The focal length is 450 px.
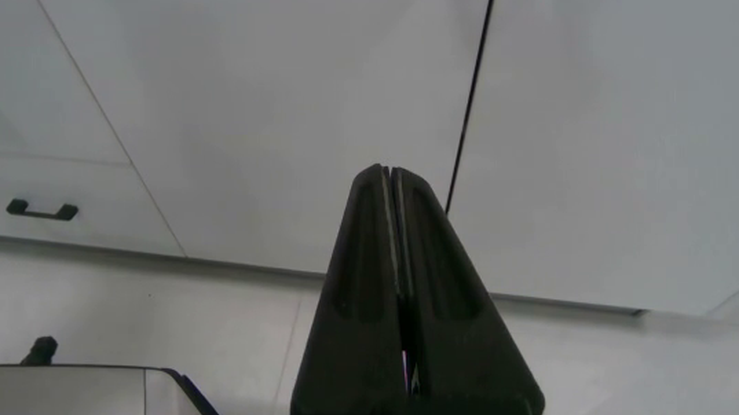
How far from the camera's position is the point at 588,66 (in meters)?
0.37

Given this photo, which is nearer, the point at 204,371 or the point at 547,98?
the point at 547,98

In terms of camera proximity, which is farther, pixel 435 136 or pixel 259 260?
pixel 259 260

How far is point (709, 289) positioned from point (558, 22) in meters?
0.49

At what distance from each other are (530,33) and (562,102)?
81mm

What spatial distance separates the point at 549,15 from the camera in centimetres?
34.2

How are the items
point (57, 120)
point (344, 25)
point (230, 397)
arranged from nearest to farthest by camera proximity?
point (344, 25) → point (57, 120) → point (230, 397)

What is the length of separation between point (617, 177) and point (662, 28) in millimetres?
175

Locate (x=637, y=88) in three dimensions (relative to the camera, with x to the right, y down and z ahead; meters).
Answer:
(0.230, -0.102, 0.386)

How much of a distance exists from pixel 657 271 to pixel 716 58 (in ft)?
1.13

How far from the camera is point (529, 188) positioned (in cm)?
50.4

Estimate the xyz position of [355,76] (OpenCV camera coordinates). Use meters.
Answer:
(-0.013, -0.119, 0.403)

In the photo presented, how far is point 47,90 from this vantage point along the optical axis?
453mm

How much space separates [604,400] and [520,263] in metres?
0.27

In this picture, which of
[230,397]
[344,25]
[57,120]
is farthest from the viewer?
[230,397]

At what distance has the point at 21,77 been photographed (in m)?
0.44

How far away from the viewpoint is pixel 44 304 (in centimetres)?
77.2

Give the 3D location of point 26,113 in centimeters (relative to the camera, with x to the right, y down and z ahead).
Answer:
(-38.8, -10.6, 48.6)

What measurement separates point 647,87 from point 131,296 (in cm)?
81.5

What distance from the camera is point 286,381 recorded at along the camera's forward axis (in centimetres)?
70.3

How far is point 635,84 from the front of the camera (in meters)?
0.38

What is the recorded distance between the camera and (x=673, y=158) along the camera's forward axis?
1.469 ft

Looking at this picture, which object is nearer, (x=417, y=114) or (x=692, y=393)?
(x=417, y=114)
